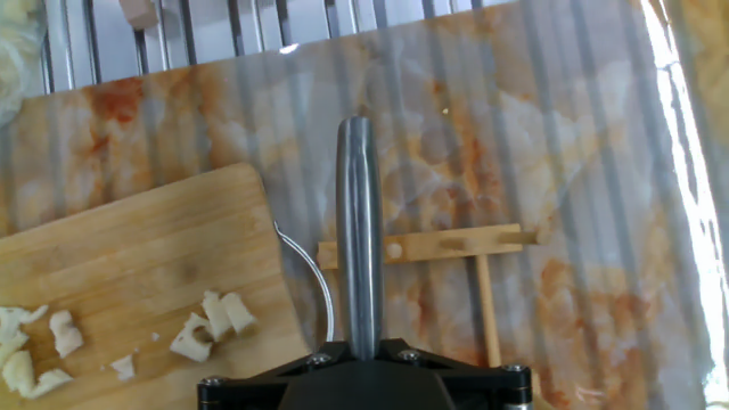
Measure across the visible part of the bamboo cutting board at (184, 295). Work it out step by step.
Physical span ≈ 19.9 cm
Opposite edges: (29, 342), (280, 267)
Apparent span = √((280 - 29)² + (342 - 267)²) = 262 px
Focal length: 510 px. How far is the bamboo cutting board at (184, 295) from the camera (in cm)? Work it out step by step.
Depth = focal length × physical span / apparent span = 510 × 19.9 / 262 = 38.7 cm
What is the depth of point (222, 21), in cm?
43.2
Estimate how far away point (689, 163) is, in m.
0.414
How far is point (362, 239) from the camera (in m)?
0.152
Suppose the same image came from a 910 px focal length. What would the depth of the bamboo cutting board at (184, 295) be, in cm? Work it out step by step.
Depth = focal length × physical span / apparent span = 910 × 19.9 / 262 = 69.1 cm
